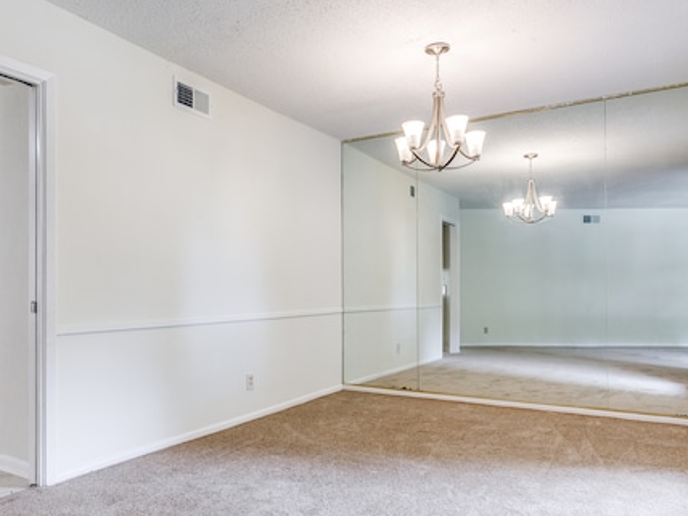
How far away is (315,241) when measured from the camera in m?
5.25

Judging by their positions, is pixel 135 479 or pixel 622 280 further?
pixel 622 280

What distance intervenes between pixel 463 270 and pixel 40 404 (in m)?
4.03

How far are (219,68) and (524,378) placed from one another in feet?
12.3

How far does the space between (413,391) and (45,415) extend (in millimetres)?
3415

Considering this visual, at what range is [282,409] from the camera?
15.2 ft

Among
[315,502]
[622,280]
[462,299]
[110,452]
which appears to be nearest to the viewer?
[315,502]

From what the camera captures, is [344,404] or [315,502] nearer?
[315,502]

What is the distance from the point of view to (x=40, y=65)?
9.51ft

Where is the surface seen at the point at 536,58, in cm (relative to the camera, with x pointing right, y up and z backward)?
(124, 128, -367)

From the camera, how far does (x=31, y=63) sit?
2853 mm

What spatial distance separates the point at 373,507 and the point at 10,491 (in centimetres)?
186

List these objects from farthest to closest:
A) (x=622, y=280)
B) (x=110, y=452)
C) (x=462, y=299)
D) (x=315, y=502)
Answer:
(x=462, y=299) → (x=622, y=280) → (x=110, y=452) → (x=315, y=502)

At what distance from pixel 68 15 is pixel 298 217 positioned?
2.46m

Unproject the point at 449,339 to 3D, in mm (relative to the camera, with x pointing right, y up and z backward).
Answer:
(1078, -845, -5746)

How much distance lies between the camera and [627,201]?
4700 mm

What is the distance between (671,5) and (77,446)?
395 centimetres

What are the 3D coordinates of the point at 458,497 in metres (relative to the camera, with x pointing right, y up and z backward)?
(0.56, -1.18, -2.73)

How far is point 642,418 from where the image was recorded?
14.2 ft

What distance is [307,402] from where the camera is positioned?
494 cm

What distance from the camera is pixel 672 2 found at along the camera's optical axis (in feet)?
9.77

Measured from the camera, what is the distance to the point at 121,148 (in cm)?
330
